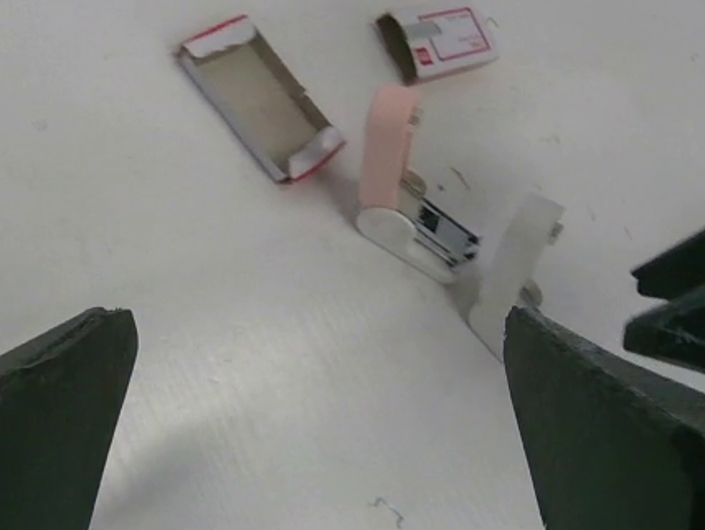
distance from point (189, 392) to point (666, 293), in mm? Tell me briefly.
=> Between point (189, 392) and point (666, 293), the distance is 195 millimetres.
What's the z-distance of point (674, 347) from the camera, in mm? Tell me briefly.
=> Point (674, 347) sits 233 millimetres from the camera.
Please identify which of point (349, 359) and point (496, 213) is nearest the camera. Answer in a sentence.
=> When point (349, 359) and point (496, 213) are compared by distance to the camera, the closer is point (349, 359).
Please estimate how far point (496, 213) lies from point (349, 359). [mm] Answer in a sentence.
=> Measured in 3D, the distance from point (496, 213) to point (349, 359) is 125 millimetres.
Estimate the distance that separates point (129, 180) and point (230, 331). [mm] Answer in a sentence.
=> Taking depth into account, point (129, 180) and point (230, 331) are 68 millimetres apart.
Estimate the camera's range to point (129, 180). [mm] Tell me briefly.
=> Point (129, 180) has a depth from the camera of 239 millimetres.
Next: point (189, 392) or point (666, 293), which is closer to the camera? Answer in a sentence.
=> Out of point (189, 392) and point (666, 293), closest to the camera is point (189, 392).
Guess how far point (230, 331) is from the lens. [mm] Tell me briefly.
=> Point (230, 331) has a depth from the camera of 243 millimetres.
